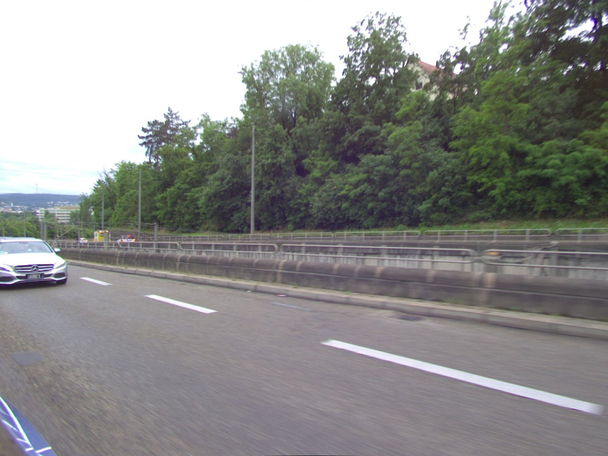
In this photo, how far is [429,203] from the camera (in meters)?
26.4

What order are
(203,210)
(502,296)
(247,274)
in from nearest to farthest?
(502,296)
(247,274)
(203,210)

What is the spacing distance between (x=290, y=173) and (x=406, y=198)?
536 inches

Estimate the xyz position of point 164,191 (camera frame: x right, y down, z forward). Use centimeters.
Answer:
(-2158, -553, 5925)

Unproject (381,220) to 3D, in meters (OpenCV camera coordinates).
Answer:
(6.25, -0.59, 30.38)

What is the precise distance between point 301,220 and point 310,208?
1690 mm

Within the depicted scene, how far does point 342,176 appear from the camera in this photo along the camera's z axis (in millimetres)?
33363

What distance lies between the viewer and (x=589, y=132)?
75.2 ft

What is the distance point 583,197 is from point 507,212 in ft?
13.4

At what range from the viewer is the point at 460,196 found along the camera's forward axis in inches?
1011

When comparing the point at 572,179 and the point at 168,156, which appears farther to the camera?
the point at 168,156

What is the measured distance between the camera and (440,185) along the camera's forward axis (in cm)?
2657

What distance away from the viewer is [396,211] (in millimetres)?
28685

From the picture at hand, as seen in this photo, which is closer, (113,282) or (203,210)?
(113,282)

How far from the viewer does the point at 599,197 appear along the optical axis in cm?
2126

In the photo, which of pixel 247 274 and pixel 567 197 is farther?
pixel 567 197

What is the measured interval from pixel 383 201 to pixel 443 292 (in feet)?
76.1

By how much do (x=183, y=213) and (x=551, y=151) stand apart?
138 ft

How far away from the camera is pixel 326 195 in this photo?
32647 millimetres

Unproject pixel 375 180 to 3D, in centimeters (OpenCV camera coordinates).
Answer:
(563, -363, 2961)

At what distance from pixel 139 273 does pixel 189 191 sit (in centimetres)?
4151

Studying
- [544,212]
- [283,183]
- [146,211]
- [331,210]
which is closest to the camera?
[544,212]

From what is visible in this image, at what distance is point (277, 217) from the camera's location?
37.9 metres
